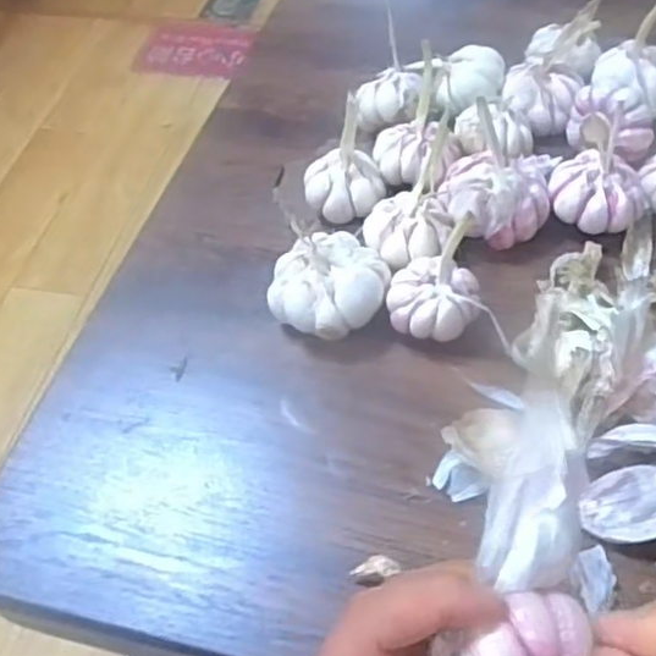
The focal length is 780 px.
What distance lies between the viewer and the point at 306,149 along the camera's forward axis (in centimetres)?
53.3

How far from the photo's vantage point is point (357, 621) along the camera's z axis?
232mm

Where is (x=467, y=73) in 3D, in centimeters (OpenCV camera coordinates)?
(9.4, -17.1, 50.7)

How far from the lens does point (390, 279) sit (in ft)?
1.405

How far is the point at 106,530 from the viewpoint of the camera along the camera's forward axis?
390 mm

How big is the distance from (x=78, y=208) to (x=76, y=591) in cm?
133.1

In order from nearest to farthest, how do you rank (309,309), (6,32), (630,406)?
(630,406), (309,309), (6,32)

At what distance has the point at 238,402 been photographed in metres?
0.424

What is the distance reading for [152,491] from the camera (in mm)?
399

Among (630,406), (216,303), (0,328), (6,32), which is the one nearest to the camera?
(630,406)

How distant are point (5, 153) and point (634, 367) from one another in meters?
1.629

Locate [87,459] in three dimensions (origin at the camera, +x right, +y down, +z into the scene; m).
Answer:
(-0.121, 0.066, 0.415)

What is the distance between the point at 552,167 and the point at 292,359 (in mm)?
198

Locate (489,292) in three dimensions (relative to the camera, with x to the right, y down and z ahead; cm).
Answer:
(9.4, -2.1, 44.4)

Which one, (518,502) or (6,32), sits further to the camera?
(6,32)

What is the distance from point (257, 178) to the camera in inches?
20.49

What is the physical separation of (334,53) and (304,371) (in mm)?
296

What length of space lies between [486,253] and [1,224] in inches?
53.64

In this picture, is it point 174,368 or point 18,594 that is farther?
point 174,368

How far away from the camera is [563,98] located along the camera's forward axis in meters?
0.492

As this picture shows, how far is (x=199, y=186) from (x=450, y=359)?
8.38 inches

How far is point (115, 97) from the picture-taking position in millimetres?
1763

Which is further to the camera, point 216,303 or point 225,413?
point 216,303
